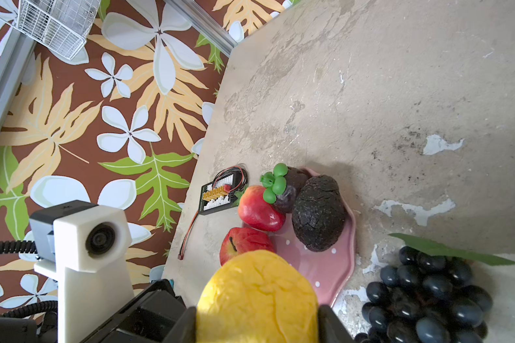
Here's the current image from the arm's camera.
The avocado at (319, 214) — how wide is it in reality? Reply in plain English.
Close to 2.3 in.
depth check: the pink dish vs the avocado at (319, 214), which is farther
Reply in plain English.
The pink dish lies farther out.
